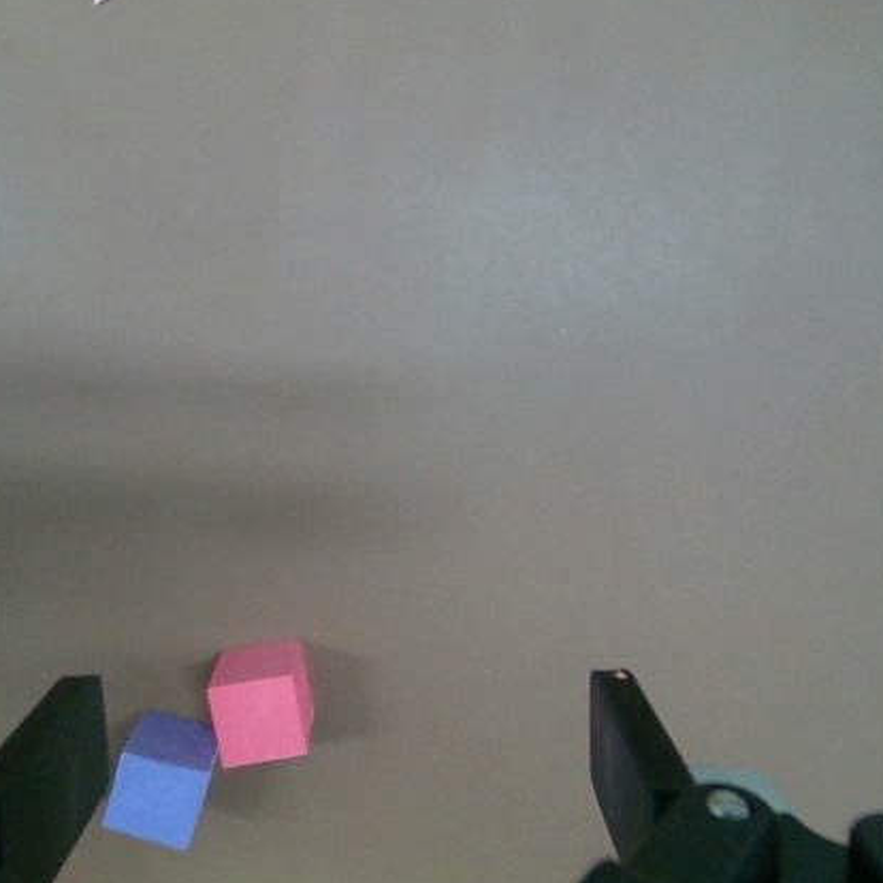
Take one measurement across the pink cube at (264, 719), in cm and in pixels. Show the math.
Physical size ≈ 7.8 cm
Edge pixels: (252, 647), (271, 761)
Apparent size = √((271 − 252)² + (761 − 647)²) = 116 px
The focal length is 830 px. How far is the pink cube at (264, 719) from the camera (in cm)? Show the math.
Depth = focal length × physical size / apparent size = 830 × 7.8 / 116 = 55.8 cm
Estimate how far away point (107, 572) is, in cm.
60.7
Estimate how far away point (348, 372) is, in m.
0.59
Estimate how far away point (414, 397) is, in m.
0.59
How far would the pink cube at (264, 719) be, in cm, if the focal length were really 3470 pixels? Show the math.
Depth = focal length × physical size / apparent size = 3470 × 7.8 / 116 = 233.3 cm
